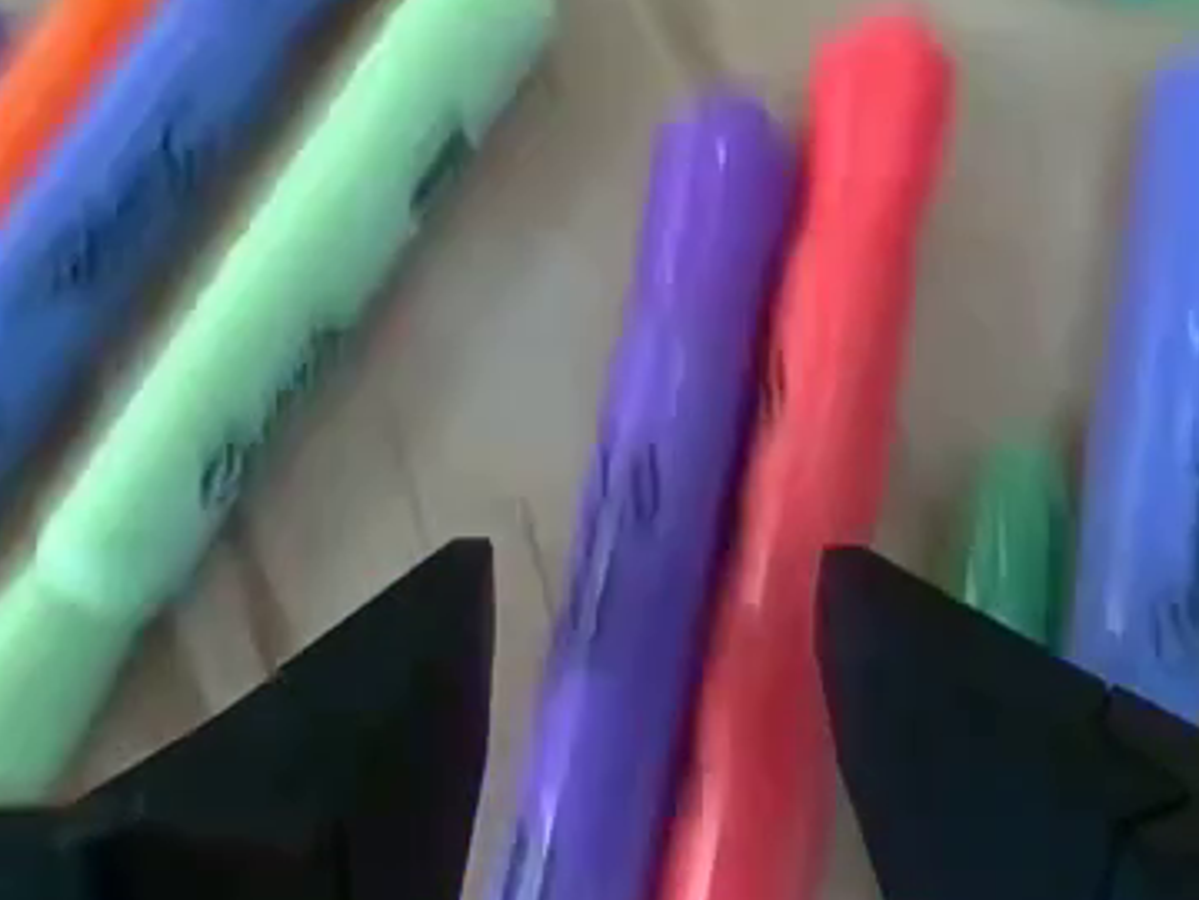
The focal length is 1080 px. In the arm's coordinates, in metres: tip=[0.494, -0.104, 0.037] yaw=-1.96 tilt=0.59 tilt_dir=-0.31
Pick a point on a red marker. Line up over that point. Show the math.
Red marker: pixel (751, 825)
Spot straight below the gripper: (674, 606)
Gap right in the picture ~ 0.008 m
Gap up in the picture ~ -0.023 m
Picture right, in the arm's axes = (cos(yaw), sin(yaw)) = (cos(-1.96), sin(-1.96)) = (-0.379, -0.925)
Picture up, in the arm's axes = (-sin(yaw), cos(yaw)) = (0.925, -0.379)
Move = gap right * picture right + gap up * picture up = 0.008 * (-0.379, -0.925) + (-0.023) * (0.925, -0.379) = (-0.024, 0.001) m
Goal = tip + move = (0.494, -0.104) + (-0.024, 0.001) = (0.470, -0.103) m
Length of the move = sqrt((-0.024)**2 + 0.001**2) = 0.024 m
Lined up before moving (within 0.02 m)? 0.024 >= 0.02, so no
